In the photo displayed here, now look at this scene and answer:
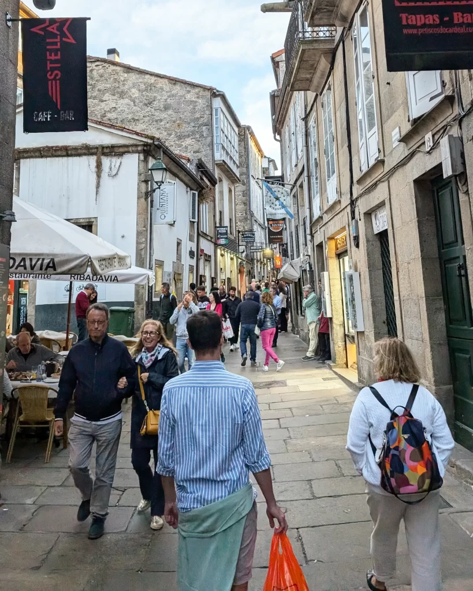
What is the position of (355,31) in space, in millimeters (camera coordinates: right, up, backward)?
(2132, 4735, -7859)

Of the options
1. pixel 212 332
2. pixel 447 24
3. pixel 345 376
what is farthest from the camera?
pixel 345 376

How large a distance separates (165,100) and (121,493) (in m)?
23.7

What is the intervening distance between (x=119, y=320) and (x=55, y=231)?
892cm

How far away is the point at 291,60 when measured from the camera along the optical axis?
10359mm

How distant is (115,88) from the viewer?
23344 millimetres

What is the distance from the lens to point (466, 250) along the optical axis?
14.4 feet

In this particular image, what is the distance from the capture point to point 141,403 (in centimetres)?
376

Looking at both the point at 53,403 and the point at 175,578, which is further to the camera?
the point at 53,403

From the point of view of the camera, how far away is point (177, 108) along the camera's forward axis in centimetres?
2453

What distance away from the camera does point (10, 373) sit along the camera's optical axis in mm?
5957

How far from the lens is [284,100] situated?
16.8m

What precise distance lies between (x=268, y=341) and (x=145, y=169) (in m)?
8.99

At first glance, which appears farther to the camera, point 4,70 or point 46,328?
point 46,328

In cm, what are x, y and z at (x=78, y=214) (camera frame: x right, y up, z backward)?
(-582, 298, -1620)

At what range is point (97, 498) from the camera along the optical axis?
358 cm

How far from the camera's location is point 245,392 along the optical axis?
2002 mm

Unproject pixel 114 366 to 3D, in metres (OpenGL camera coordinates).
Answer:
(-1.02, -0.60, -3.66)

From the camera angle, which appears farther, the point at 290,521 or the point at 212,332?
the point at 290,521

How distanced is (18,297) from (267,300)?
34.3 feet

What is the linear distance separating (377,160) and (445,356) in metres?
3.17

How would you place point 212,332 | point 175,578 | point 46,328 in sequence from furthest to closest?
point 46,328 > point 175,578 > point 212,332

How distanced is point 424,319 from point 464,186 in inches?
69.5
